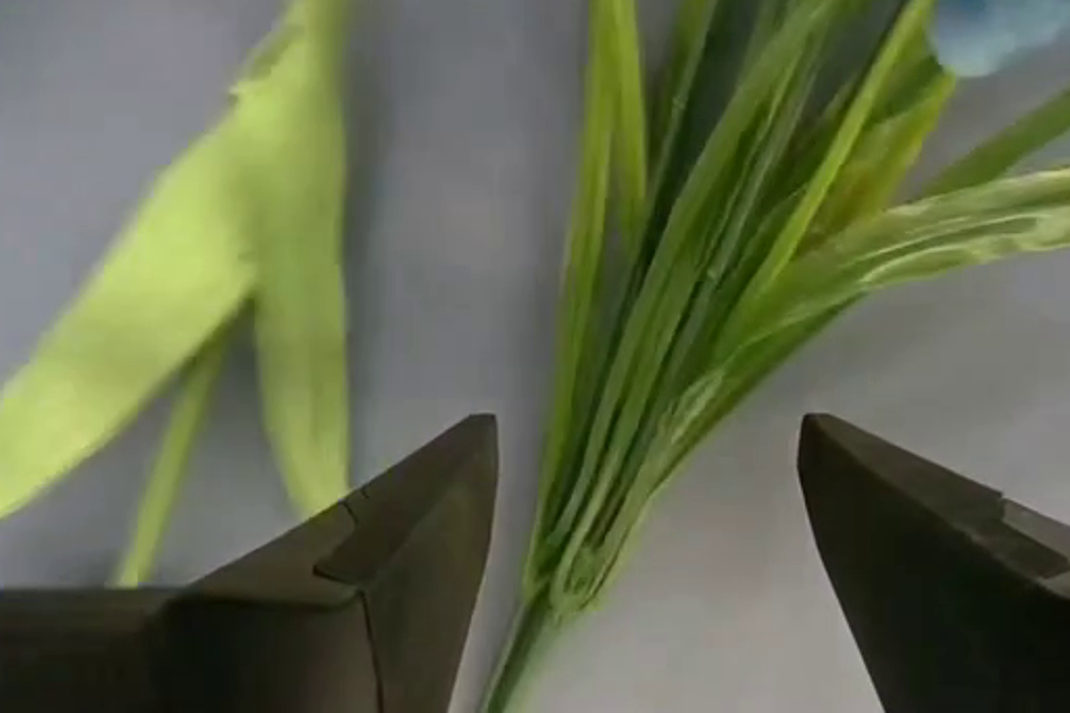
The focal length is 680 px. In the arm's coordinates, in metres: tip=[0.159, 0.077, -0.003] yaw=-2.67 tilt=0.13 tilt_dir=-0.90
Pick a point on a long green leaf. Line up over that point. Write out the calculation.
Long green leaf: pixel (207, 317)
Spot straight below the gripper: (665, 437)
Gap right in the image: about -0.075 m
Gap up in the image: about 0.019 m
Image right, in the arm's axes = (cos(yaw), sin(yaw)) = (cos(-2.67), sin(-2.67)) = (-0.891, -0.454)
Image up, in the arm's axes = (-sin(yaw), cos(yaw)) = (0.454, -0.891)
Move = gap right * image right + gap up * image up = -0.075 * (-0.891, -0.454) + 0.019 * (0.454, -0.891) = (0.075, 0.017) m
Goal = tip + move = (0.159, 0.077) + (0.075, 0.017) = (0.234, 0.094) m
Distance to move = sqrt(0.075^2 + 0.017^2) = 0.077 m
Already lined up (within 0.02 m)? 0.077 >= 0.02, so no
